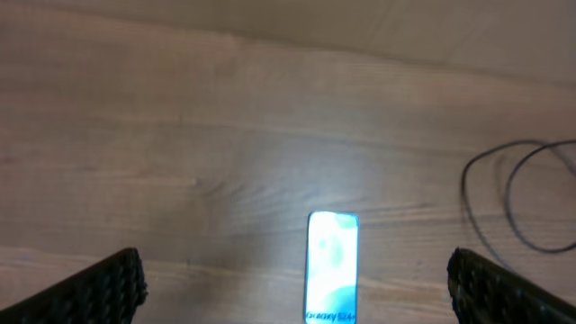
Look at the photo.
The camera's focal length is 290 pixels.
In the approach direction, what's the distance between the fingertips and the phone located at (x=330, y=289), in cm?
The approach depth from the fingertips to the phone located at (x=330, y=289) is about 22.7 cm.
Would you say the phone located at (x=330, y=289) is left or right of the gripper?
To bring the tool in line with the phone located at (x=330, y=289), nudge it right.
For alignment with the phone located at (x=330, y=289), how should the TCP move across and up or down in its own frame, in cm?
To line the gripper up with the phone located at (x=330, y=289) in its own frame, it should move 6.0 cm to the right and 27.7 cm down.
